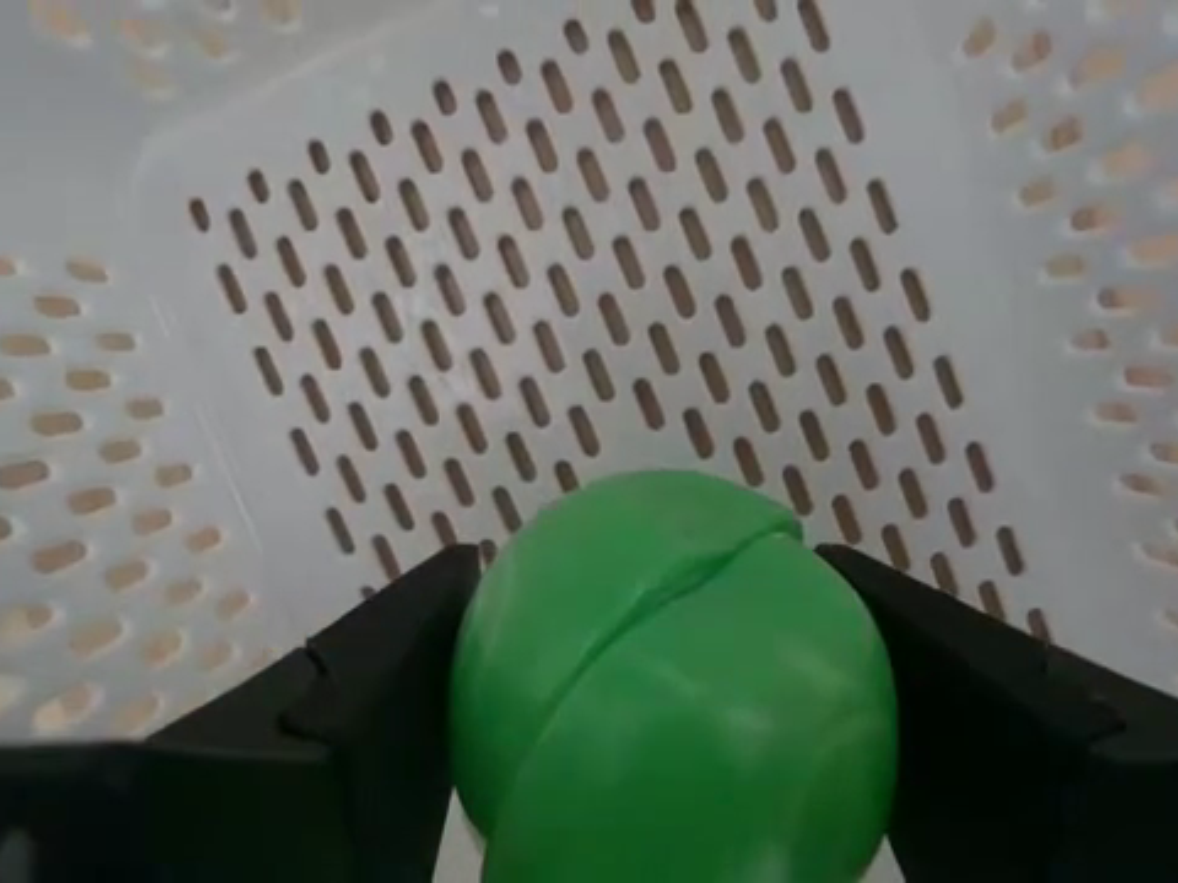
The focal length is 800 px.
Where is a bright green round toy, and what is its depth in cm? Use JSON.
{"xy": [678, 714], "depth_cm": 6.6}
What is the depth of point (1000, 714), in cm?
6.8
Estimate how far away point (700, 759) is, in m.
0.065
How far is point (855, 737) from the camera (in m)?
0.069
